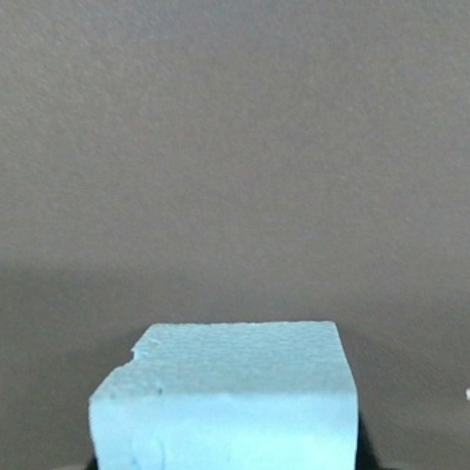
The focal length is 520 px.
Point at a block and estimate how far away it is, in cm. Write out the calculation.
Pixel: (224, 430)
Endpoints: (94, 449), (355, 449)
Span in the image = 355 − 94 = 261 px
Physical span ≈ 5.5 cm
Distance from the camera = focal length × physical span ÷ span in the image = 520 × 5.5 ÷ 261 = 11.0 cm
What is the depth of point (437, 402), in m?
0.169
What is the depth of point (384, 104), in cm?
15.7
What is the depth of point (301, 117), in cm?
15.7
